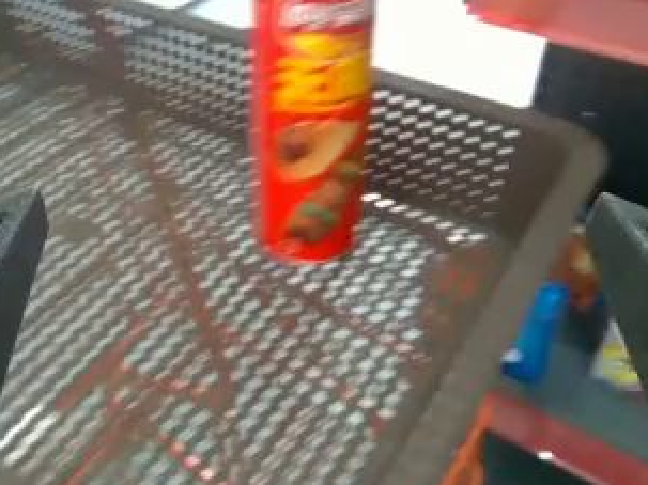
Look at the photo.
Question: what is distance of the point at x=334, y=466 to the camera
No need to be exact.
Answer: Maybe 34 centimeters.

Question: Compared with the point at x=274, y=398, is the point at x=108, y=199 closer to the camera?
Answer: nope

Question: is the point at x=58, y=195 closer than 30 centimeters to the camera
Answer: nope

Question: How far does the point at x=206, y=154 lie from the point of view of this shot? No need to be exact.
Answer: Its depth is about 52 centimeters.

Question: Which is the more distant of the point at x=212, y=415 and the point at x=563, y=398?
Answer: The point at x=563, y=398, by depth.

